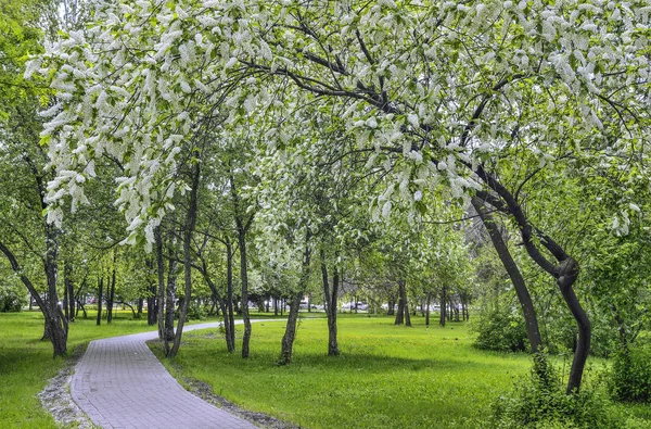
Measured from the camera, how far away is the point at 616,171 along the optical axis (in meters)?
7.27

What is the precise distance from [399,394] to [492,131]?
28.4ft

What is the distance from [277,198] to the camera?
26.4 feet

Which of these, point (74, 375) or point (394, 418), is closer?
point (394, 418)

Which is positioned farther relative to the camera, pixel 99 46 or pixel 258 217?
pixel 258 217

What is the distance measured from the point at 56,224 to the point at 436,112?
3186 millimetres

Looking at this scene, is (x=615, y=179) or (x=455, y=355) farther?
(x=455, y=355)

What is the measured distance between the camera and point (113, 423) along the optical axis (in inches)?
328

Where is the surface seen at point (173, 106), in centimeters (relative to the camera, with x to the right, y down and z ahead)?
(-132, -93, 461)

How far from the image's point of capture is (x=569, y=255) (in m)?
8.03

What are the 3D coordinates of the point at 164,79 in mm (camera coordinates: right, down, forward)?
(-1133, -946, 3750)

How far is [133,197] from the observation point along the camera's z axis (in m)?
3.98

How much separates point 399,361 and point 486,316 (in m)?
7.48

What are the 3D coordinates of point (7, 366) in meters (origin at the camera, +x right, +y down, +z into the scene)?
(-8.63, 4.12, 14.45)

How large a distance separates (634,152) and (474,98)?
2461mm

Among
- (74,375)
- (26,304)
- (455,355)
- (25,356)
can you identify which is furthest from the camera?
(26,304)

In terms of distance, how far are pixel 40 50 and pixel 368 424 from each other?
24.7 feet

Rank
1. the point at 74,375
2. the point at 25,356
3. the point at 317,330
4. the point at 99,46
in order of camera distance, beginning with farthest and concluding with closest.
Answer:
the point at 317,330 > the point at 25,356 > the point at 74,375 > the point at 99,46

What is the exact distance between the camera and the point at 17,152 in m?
15.1

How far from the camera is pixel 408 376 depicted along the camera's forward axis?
15.0 meters

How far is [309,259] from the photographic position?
626 inches

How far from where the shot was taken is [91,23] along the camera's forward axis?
4719mm

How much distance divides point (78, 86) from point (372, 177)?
7426mm
